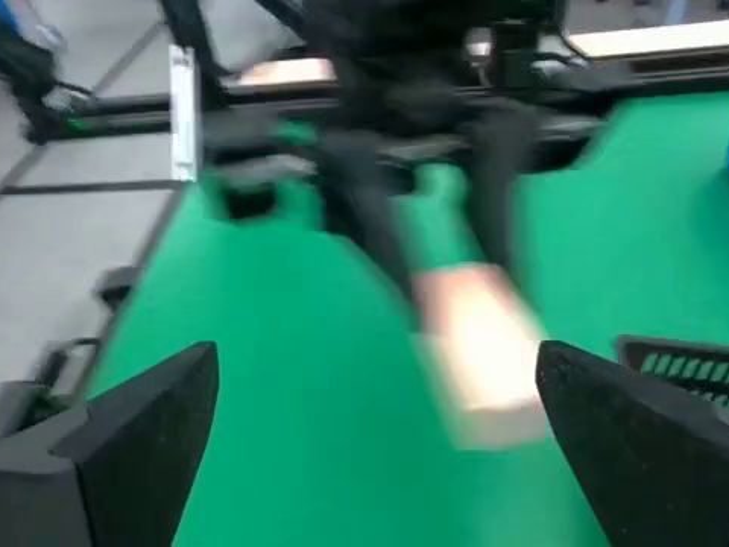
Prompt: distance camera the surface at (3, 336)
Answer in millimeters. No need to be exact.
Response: 1521mm

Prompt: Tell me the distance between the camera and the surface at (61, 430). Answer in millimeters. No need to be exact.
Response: 62mm

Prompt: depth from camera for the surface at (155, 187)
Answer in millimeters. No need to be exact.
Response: 2012mm

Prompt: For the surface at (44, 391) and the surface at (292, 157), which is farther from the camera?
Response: the surface at (44, 391)

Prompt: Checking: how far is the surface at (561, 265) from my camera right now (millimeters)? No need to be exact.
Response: 395mm

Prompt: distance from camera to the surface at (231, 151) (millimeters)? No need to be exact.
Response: 198mm

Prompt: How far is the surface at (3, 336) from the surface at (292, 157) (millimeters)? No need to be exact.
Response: 1770mm

